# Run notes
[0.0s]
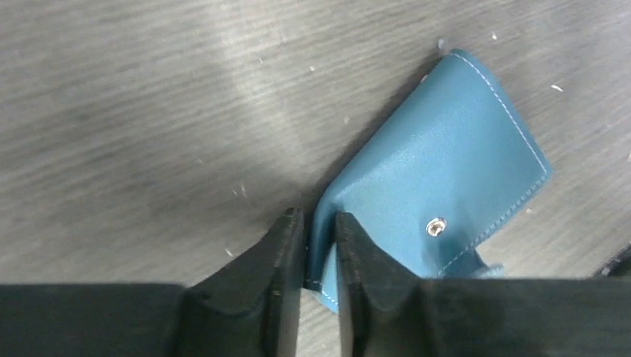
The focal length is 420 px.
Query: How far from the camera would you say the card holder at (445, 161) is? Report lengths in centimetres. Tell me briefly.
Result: Roughly 15.7 cm from the viewpoint.
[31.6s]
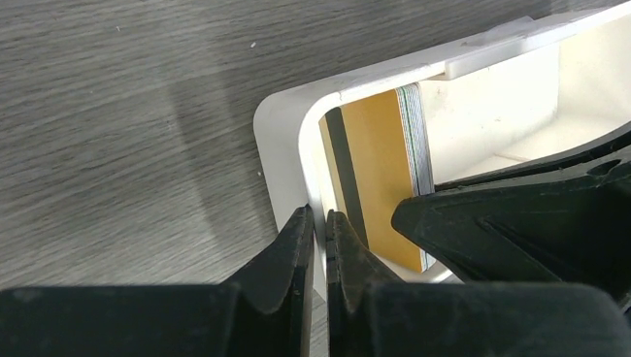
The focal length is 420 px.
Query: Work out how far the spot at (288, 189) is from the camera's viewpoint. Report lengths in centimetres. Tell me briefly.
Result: Approximately 16.1 cm.
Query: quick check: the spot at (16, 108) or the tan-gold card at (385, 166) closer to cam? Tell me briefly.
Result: I'd say the spot at (16, 108).
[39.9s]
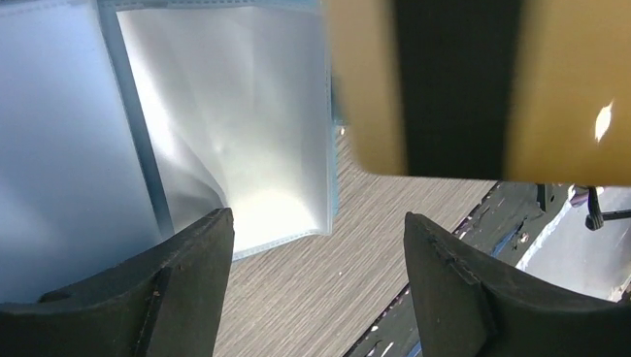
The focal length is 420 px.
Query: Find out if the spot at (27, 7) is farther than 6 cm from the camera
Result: yes
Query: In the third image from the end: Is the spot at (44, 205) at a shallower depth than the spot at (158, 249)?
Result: yes
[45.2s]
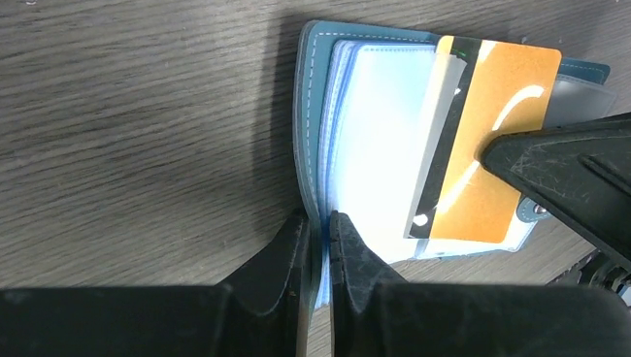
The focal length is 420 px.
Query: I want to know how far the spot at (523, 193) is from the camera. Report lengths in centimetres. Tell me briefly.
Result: About 16.7 cm from the camera.
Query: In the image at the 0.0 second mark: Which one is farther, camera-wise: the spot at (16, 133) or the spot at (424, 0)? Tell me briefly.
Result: The spot at (424, 0) is further.
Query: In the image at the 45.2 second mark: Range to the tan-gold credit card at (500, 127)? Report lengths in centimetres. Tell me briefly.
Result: Somewhere near 16.7 cm.
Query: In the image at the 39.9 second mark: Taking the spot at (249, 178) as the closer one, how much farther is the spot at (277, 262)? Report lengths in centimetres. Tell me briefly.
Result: Approximately 3.4 cm.
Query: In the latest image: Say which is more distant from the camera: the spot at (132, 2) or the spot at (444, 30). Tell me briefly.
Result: The spot at (444, 30) is further.
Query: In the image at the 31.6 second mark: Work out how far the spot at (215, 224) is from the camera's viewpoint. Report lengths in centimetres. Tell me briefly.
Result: Maybe 19.0 cm.
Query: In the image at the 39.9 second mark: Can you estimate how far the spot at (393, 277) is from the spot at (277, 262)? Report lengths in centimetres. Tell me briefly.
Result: Roughly 9.4 cm.
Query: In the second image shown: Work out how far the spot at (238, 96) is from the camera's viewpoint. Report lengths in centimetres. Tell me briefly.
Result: 18.3 cm, roughly.
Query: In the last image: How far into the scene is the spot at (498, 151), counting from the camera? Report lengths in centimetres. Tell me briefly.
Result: Its depth is about 16.4 cm.
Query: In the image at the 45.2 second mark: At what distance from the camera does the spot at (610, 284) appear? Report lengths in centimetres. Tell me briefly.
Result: About 39.8 cm.
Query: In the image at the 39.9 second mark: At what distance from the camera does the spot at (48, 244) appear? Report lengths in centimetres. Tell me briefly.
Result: The depth is 12.1 cm.
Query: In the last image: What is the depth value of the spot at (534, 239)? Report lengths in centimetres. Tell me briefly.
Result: About 28.8 cm from the camera.
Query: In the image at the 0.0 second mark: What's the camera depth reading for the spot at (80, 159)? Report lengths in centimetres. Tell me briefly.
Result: I'd say 11.1 cm.
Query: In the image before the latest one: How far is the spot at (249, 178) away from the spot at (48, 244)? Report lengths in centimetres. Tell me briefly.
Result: About 6.6 cm.
